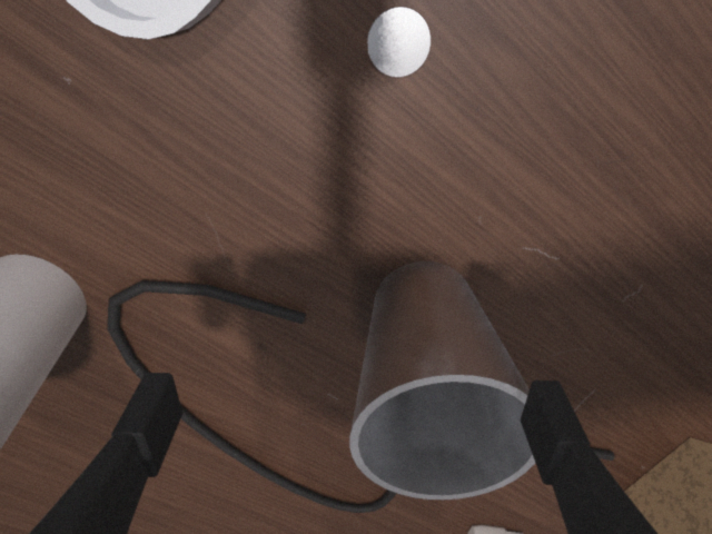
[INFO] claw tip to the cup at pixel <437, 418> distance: 8 cm
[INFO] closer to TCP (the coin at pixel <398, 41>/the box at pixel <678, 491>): the coin
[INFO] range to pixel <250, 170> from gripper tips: 11 cm
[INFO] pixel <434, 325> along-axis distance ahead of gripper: 3 cm
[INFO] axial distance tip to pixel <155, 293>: 9 cm
